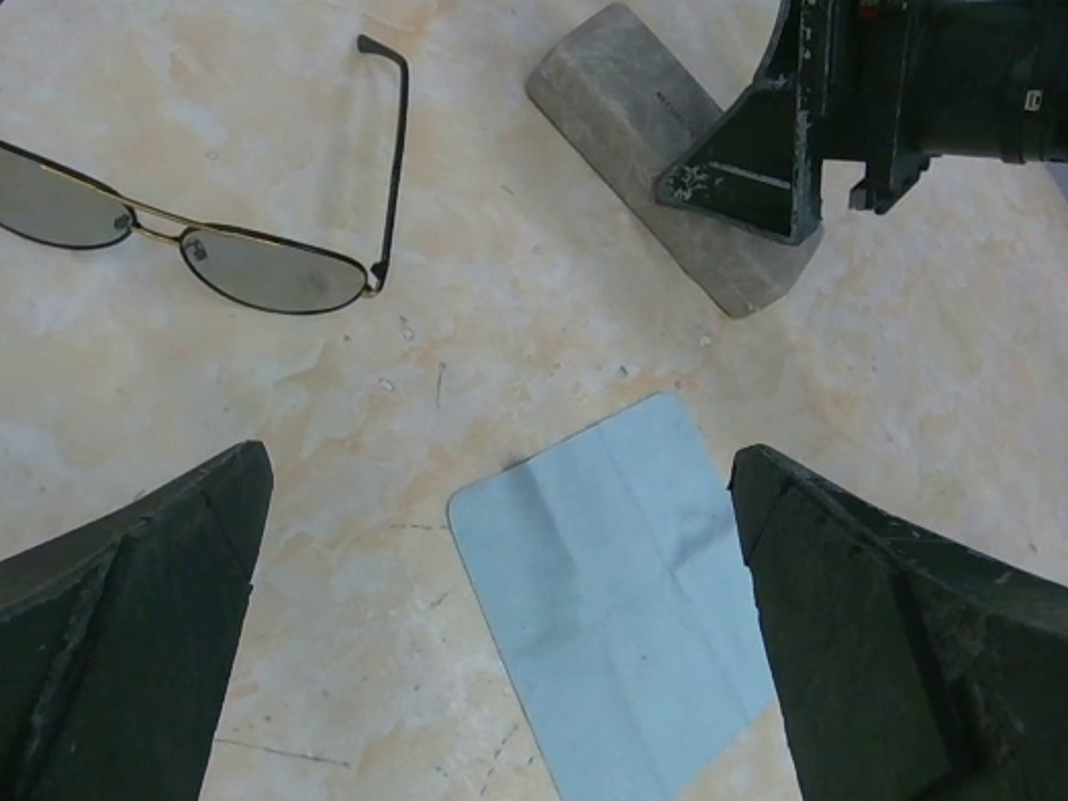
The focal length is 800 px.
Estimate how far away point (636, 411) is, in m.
0.351
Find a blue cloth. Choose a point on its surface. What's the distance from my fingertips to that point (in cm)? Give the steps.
Where the fingertips would meet: pixel (501, 466), depth: about 14.9 cm
Blue cloth: pixel (640, 577), depth: about 32.1 cm
Ahead = object depth - fingertip depth = 32.1 - 14.9 = 17.2 cm
Right of the fingertips: about 5.7 cm
Down from the fingertips: about 6.7 cm
Straight-line distance = sqrt(ahead^2 + right^2 + down^2) = sqrt(17.2^2 + 5.7^2 + 6.7^2) = 19.3 cm
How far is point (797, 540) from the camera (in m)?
0.116
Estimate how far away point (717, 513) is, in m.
0.352
